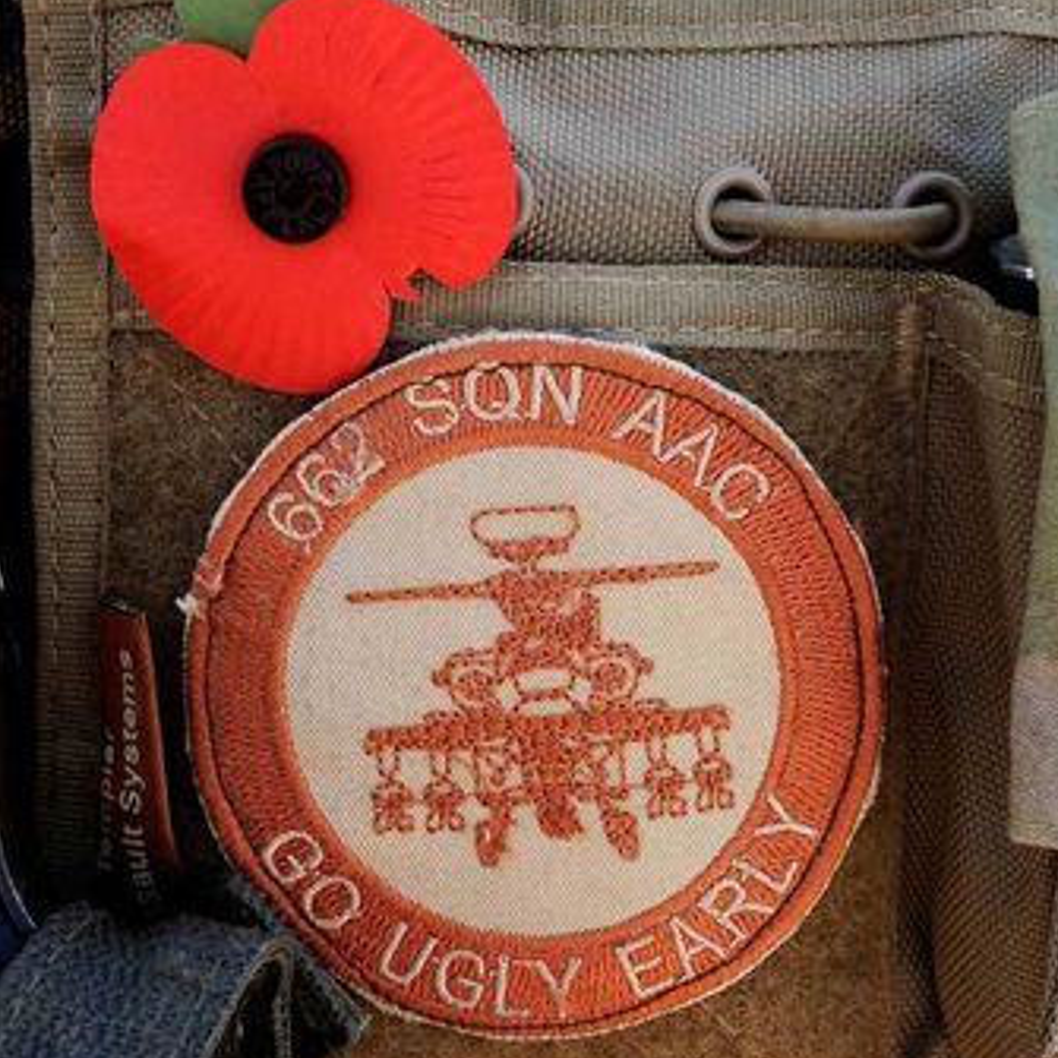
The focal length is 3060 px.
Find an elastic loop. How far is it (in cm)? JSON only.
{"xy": [841, 225], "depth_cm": 42.6}
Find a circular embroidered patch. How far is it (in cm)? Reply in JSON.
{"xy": [538, 683], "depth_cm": 41.9}
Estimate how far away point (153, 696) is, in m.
0.417
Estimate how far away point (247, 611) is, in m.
0.419
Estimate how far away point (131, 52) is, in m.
0.420
